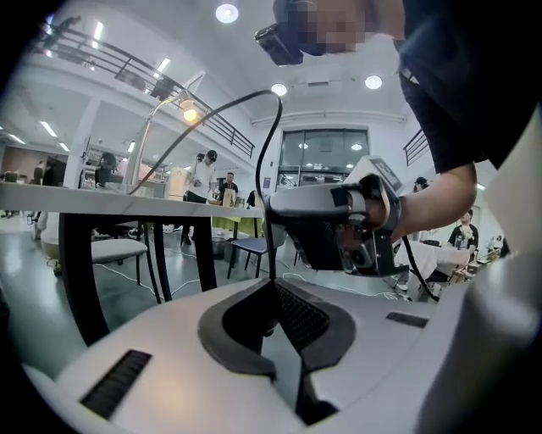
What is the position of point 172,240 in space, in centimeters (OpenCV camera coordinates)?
(-182.7, 42.8, 201.4)

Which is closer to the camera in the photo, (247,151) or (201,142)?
(201,142)

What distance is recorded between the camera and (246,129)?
4.73m

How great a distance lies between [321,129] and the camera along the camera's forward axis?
14.611 ft

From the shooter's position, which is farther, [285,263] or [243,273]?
[285,263]

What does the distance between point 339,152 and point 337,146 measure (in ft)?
0.88

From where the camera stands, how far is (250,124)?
4848 mm

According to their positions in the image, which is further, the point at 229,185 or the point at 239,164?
the point at 239,164

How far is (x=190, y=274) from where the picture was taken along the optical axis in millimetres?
1163

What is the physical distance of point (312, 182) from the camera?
4.63 meters

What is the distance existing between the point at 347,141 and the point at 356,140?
38.4 cm

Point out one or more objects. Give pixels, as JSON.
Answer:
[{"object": "table", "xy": [102, 199]}]

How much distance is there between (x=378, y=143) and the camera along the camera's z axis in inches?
134.38

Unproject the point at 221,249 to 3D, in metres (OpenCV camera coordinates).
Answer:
(-0.712, 0.466, 1.741)

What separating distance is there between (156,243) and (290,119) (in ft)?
19.20

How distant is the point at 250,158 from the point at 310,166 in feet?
8.37

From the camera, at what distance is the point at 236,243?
1.17m

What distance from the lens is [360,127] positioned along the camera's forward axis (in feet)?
12.23
